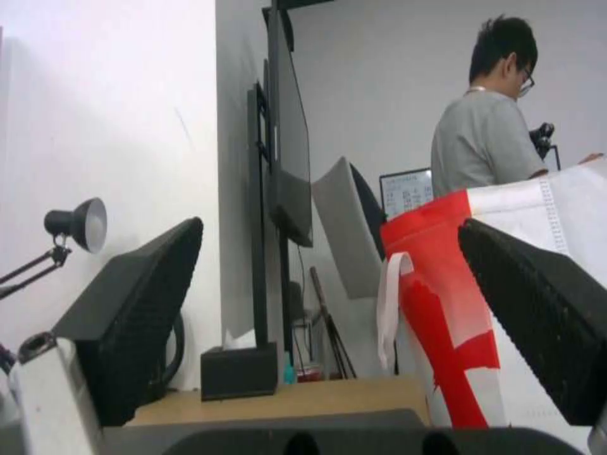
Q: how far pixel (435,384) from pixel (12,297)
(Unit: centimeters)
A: I get 137.5cm.
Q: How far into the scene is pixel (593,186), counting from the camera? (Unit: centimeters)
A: Pixel (593,186) sits about 31.9cm away.
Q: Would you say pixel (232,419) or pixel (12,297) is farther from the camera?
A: Pixel (12,297) is further away.
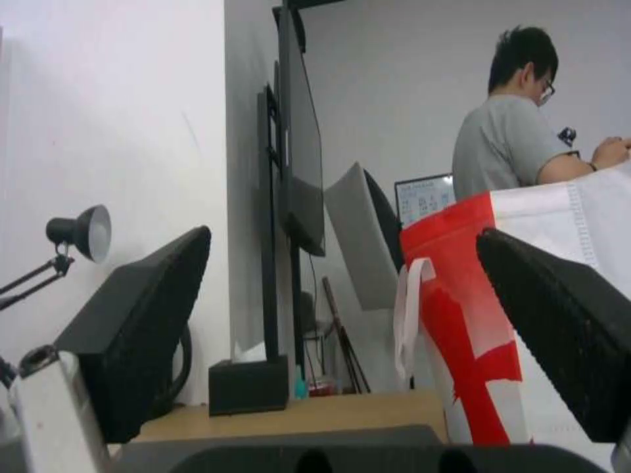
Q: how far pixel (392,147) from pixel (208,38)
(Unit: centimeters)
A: I get 265.4cm.
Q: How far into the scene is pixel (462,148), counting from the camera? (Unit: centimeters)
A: Pixel (462,148) sits about 122.3cm away.
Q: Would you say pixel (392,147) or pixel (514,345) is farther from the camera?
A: Pixel (392,147) is further away.
